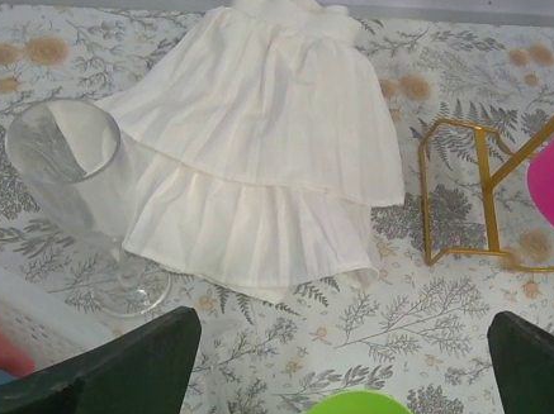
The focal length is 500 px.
Would the white plastic basket at column 38, row 323 have to shift to the right or to the left to be centred horizontally in the shot?
Right.
On the image's horizontal axis, does the white plastic basket at column 38, row 323 fall left or right of the white pleated cloth at column 259, row 129?
Left.
Does moving the gripper forward 50 centimeters result in the fingertips stopping short of the white pleated cloth at column 259, row 129?
No.
The white plastic basket at column 38, row 323 stays where it is. Does the white pleated cloth at column 259, row 129 need to move up or down in the image to get there?
Down.
